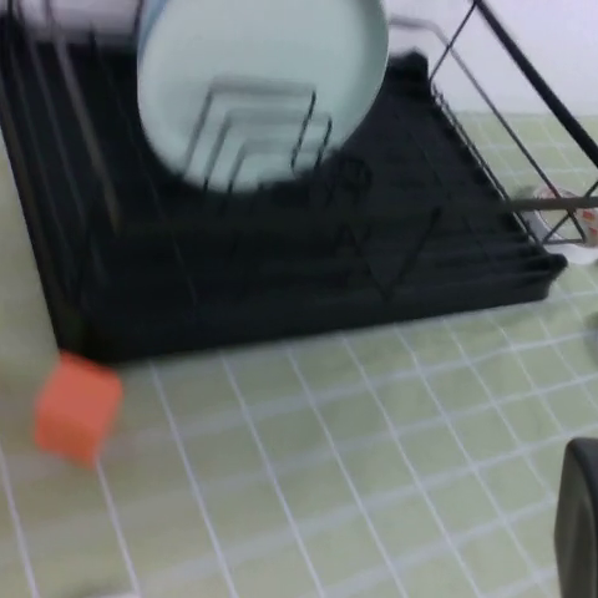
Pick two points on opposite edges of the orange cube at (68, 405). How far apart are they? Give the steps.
Real span ≈ 4.4 cm
Edges: (39, 394), (112, 423)
Span in pixels = √((112 - 39)² + (423 - 394)²) = 79 px
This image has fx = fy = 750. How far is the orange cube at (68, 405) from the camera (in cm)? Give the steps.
Depth = focal length × real span / span in pixels = 750 × 4.4 / 79 = 41.8 cm
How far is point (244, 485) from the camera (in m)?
0.49
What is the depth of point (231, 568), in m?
0.45
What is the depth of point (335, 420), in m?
0.55
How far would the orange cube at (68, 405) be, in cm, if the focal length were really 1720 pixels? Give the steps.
Depth = focal length × real span / span in pixels = 1720 × 4.4 / 79 = 95.8 cm
